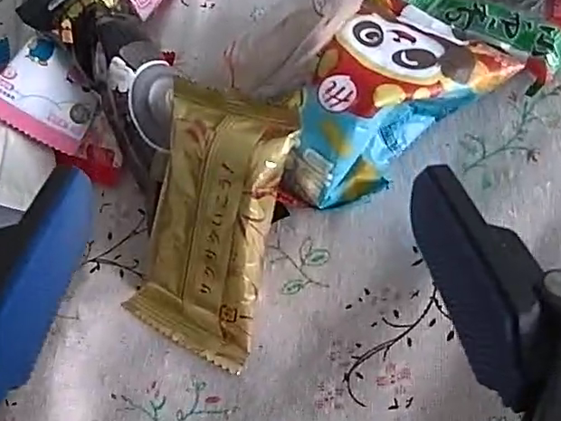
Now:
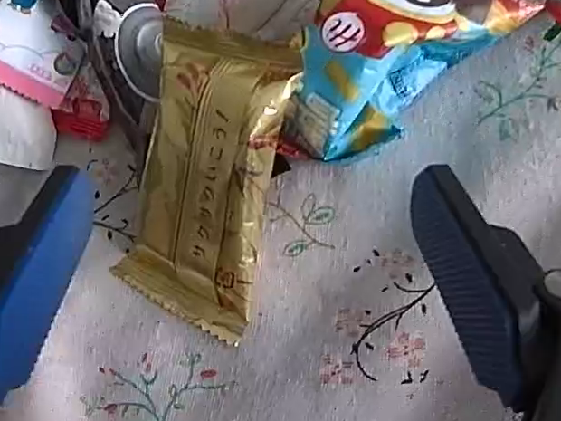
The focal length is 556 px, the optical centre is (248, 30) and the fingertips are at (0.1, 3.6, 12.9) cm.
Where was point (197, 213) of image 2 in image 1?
[204, 254]
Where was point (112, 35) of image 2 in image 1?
[126, 90]
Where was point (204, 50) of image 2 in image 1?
[211, 107]
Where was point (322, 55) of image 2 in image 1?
[318, 115]
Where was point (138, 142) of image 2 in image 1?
[149, 188]
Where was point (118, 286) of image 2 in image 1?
[130, 320]
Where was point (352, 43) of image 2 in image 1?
[345, 103]
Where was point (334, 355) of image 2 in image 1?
[327, 383]
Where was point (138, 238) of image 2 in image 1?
[149, 277]
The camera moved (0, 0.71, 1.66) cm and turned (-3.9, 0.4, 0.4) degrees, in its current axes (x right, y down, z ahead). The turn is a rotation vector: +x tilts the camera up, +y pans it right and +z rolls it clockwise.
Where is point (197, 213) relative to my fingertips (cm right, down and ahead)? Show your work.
Same point in image 1: (204, 254)
Lens distortion: too large to triangulate
Depth by eye ≈ 15.3 cm
Right of the camera ≈ -1.4 cm
Down from the camera ≈ 5.2 cm
From the fingertips = (right, down, depth) − fingertips = (-1.4, 5.2, 15.3) − (0.1, 3.6, 12.9) = (-1.5, 1.6, 2.4) cm
Between the fingers? no
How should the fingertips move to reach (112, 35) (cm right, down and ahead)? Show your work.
Same point in image 1: (126, 90)
Lens distortion: small
With the camera's turn undone = (126, 90) rotated by (3.9, -0.4, -0.4) degrees = (123, 53)
Disparity in y = 53 − 35 = 18 px
Pixels from centre = 53 − 30 = 23 px
Depth = (focal length × move down − pixels from centre × move ahead) / disparity = (556 × 0.71 − 23 × 1.66) / 18 = (394.76 − 38.18) / 18 = 356.58 / 18 = 19.8 cm
Right of the camera = (x − centre x) × depth / focal length = (112 − 248) × 19.8 / 556 = -4.8 cm
Down from the camera = (y − centre y) × depth / focal length = (35 − 30) × 19.8 / 556 = 0.2 cm
From the fingertips = (right, down, depth) − fingertips = (-4.8, 0.2, 19.8) − (0.1, 3.6, 12.9) = (-4.9, -3.4, 6.9) cm
Between the fingers? no
